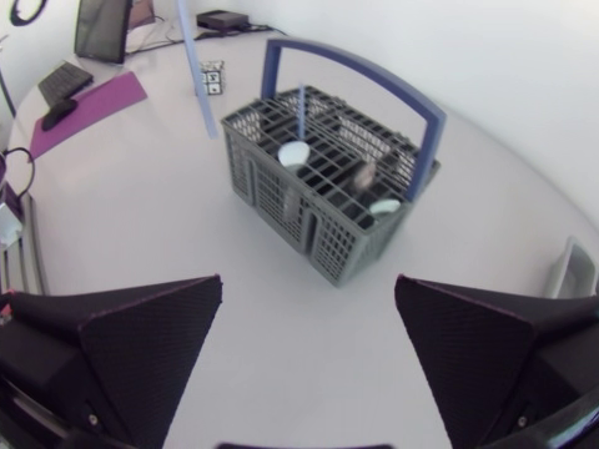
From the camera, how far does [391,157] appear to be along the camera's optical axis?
11.17 inches

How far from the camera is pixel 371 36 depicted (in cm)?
65.8

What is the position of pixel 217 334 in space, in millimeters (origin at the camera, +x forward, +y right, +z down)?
(279, -88, 118)

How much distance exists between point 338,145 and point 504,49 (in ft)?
1.734

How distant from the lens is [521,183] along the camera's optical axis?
1.523 ft

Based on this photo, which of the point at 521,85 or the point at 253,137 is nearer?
the point at 253,137

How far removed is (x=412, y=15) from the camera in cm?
53.0

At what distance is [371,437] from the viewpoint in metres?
0.220

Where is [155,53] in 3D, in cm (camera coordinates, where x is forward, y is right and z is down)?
(75.4, -50.6, -58.0)

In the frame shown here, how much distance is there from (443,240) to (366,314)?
167mm

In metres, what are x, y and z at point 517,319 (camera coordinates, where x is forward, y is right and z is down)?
(0.041, 0.042, 0.020)

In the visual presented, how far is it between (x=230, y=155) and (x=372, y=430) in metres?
0.357

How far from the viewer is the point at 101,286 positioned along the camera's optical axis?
0.294m

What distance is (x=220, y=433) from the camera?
0.216 meters

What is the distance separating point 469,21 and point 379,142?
0.479 meters

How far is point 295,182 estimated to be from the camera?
0.252 m

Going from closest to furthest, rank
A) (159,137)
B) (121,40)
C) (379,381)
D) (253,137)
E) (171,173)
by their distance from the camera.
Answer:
(379,381) < (253,137) < (171,173) < (159,137) < (121,40)

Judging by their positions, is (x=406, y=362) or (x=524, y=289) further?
(x=524, y=289)

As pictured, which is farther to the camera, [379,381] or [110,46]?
[110,46]

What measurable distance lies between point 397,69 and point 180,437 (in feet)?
2.885

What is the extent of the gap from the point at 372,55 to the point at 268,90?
0.550 metres

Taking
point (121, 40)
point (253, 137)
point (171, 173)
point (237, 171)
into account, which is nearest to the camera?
point (253, 137)

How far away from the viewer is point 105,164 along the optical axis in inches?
16.58
